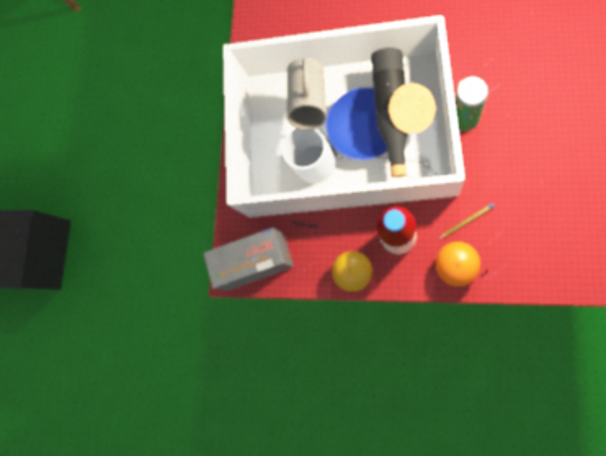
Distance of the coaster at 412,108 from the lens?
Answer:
89.8 centimeters
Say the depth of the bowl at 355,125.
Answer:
101.3 centimeters
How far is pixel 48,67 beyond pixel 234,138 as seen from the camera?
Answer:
125.8 centimeters
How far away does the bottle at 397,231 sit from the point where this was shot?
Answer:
80.5 centimeters
